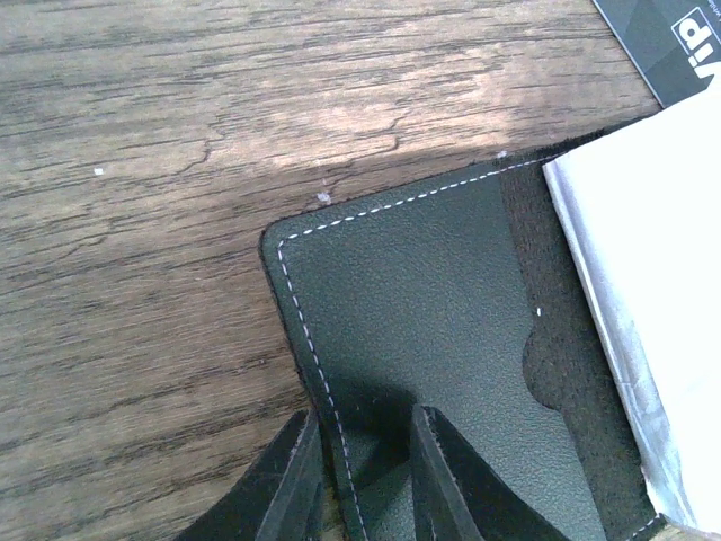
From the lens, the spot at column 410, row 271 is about 106 mm away.
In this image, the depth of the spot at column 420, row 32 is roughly 114 mm.
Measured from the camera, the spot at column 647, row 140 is 114 mm away.
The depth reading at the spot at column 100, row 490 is 87 mm.
